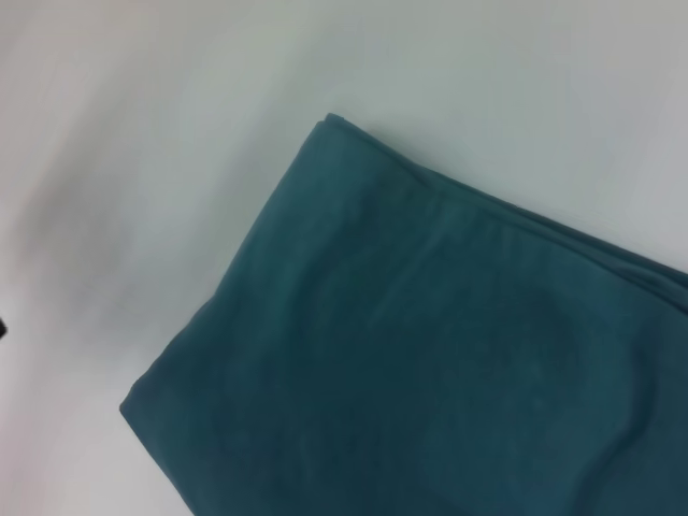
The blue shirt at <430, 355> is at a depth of 0.328 metres.
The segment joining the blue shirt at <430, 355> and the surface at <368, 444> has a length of 0.054 metres.
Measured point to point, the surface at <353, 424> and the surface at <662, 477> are 0.141 metres apart.
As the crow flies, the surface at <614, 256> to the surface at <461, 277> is 0.073 metres.
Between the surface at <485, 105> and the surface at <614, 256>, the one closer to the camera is the surface at <614, 256>.
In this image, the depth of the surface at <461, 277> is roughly 0.334 metres.
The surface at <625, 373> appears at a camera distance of 0.290 metres.
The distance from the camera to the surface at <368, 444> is 0.325 metres.
